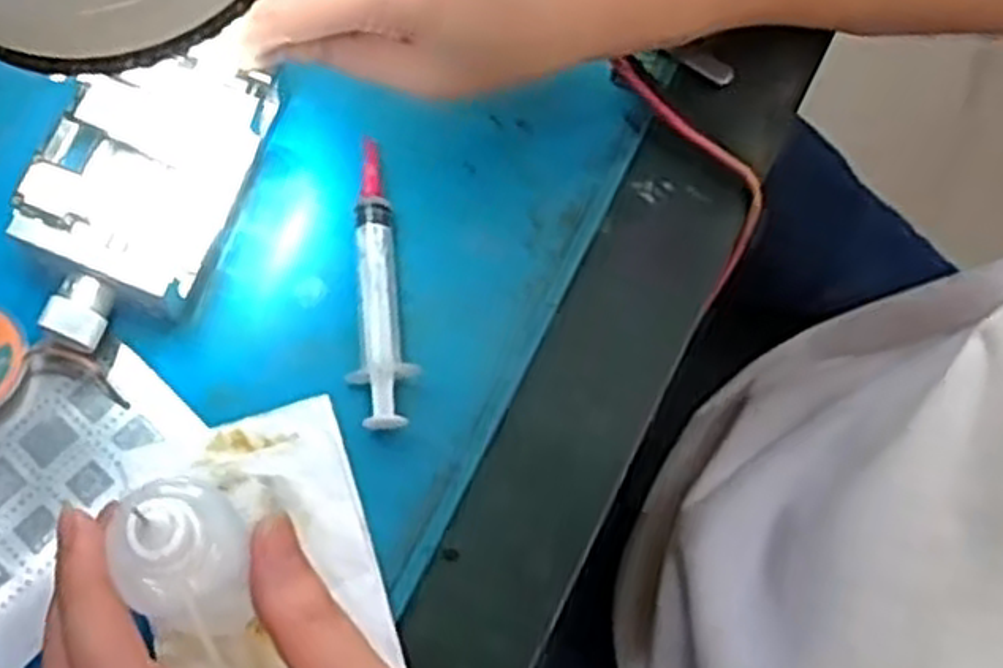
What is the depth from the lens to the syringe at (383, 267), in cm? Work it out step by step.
Opposite edges: (378, 147), (363, 426)
True size across the view ≈ 9.6 cm
Apparent size = sqrt((378 - 363)^2 + (426 - 147)^2) = 279 px
Focal length ≈ 1030 px
Distance from the camera = focal length * true size / apparent size = 1030 * 9.6 / 279 = 35.4 cm
